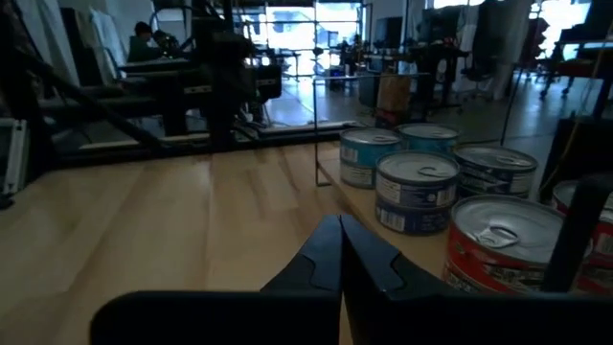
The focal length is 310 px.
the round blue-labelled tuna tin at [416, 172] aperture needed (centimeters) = 8
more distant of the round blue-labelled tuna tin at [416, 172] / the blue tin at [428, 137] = blue tin
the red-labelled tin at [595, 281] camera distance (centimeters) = 23
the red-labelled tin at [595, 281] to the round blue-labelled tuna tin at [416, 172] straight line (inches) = 6
